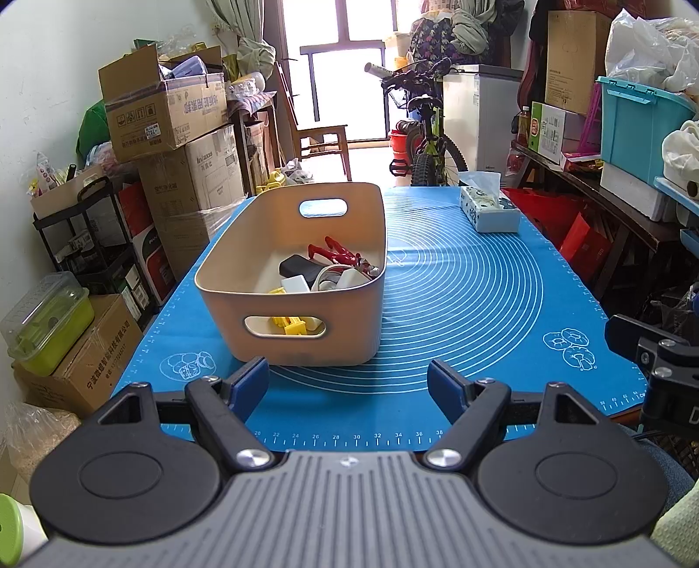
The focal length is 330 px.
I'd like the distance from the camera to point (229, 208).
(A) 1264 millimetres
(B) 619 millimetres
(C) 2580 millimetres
A
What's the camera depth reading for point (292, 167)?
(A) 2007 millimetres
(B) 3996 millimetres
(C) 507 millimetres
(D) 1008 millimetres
A
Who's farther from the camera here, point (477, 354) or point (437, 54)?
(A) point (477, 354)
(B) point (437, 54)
B
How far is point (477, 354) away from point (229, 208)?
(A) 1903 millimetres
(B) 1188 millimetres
B
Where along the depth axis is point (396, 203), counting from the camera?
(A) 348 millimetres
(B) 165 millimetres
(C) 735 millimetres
C
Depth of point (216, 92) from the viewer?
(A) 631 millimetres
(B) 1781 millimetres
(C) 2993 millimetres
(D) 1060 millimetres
D
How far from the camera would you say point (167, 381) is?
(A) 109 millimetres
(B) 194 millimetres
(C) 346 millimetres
C
